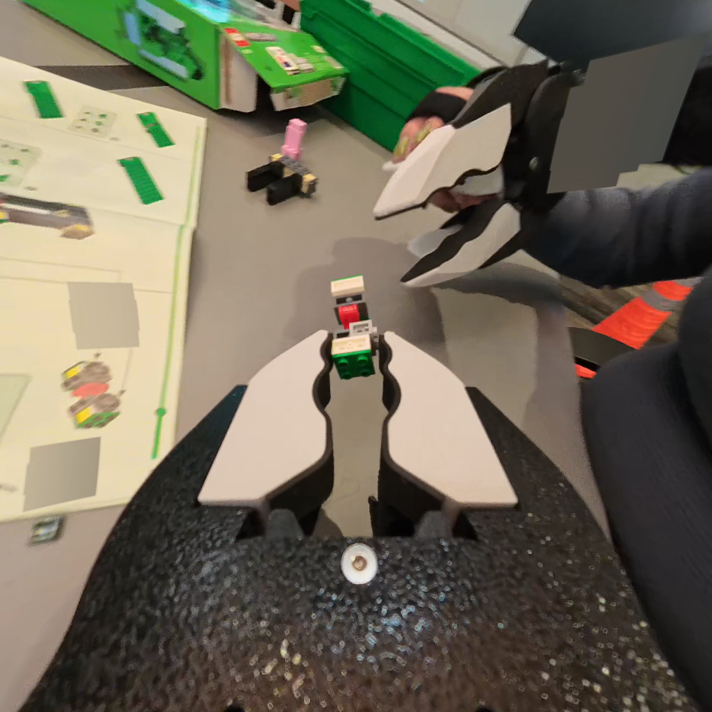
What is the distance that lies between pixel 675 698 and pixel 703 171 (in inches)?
16.67

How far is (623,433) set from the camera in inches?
8.83

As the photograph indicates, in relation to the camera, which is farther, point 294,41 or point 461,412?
point 294,41

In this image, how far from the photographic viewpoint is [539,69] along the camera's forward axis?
16.1cm

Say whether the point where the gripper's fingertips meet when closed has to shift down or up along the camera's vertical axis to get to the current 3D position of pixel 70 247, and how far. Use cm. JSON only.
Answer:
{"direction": "up", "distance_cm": 5.3}

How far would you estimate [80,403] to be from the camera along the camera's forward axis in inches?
5.47

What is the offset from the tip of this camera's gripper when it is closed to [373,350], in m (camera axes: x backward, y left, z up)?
(0.014, -0.007, -0.007)

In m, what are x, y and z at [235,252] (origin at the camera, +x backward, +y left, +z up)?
(-0.235, 0.095, 0.082)

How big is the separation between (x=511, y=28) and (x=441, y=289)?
416.1 cm

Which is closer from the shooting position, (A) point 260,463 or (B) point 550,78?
(A) point 260,463

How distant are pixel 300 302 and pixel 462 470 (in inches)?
7.30

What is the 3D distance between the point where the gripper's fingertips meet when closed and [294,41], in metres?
0.49

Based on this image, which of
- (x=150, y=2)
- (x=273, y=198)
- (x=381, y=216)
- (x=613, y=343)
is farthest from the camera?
(x=613, y=343)

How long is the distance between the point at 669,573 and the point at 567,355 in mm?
203

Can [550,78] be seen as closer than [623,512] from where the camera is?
Yes

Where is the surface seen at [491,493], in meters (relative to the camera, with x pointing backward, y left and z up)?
(-0.065, -0.030, -0.030)

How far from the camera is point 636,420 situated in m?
0.22

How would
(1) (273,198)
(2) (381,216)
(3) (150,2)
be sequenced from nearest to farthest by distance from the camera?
1. (2) (381,216)
2. (1) (273,198)
3. (3) (150,2)

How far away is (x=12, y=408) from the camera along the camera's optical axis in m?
0.13

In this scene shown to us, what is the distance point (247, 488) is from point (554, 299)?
1.478ft

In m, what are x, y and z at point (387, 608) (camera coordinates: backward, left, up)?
(-0.045, -0.005, -0.038)

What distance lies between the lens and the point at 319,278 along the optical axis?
253 millimetres

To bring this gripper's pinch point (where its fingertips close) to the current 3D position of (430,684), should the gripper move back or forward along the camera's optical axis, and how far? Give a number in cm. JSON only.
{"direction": "back", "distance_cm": 10.6}

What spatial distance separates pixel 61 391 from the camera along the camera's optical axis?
13.9 cm

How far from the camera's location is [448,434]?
7.9 centimetres

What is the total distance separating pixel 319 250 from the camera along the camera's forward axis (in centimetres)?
27.5

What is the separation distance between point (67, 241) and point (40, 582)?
0.17 metres
